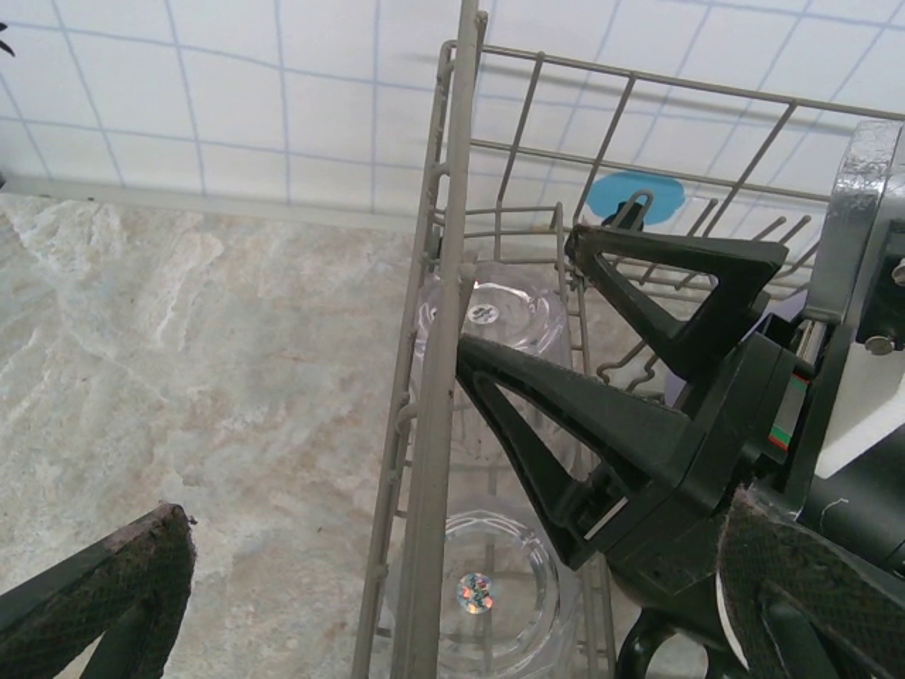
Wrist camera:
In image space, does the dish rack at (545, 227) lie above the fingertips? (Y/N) Y
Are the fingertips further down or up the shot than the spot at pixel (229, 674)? up
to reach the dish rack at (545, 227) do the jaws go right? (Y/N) Y
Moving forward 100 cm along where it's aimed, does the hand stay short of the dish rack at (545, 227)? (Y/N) N
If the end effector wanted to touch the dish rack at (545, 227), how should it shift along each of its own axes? 8.0 cm to the right / 6.1 cm down / 40.9 cm forward
